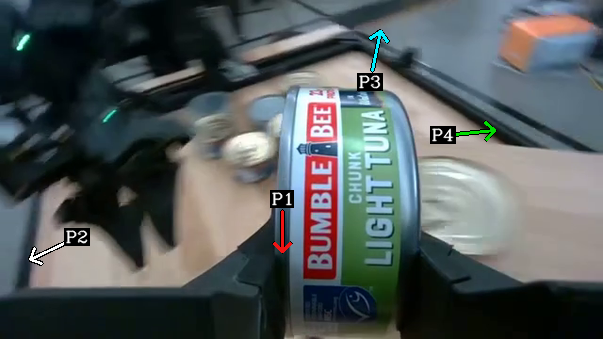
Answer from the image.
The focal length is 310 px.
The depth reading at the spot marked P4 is 20.5 inches.
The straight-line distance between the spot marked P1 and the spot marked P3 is 129.0 inches.
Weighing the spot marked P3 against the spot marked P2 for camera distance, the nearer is the spot marked P2.
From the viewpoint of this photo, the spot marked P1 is 3.0 inches away.
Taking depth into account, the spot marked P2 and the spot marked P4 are 29.7 inches apart.
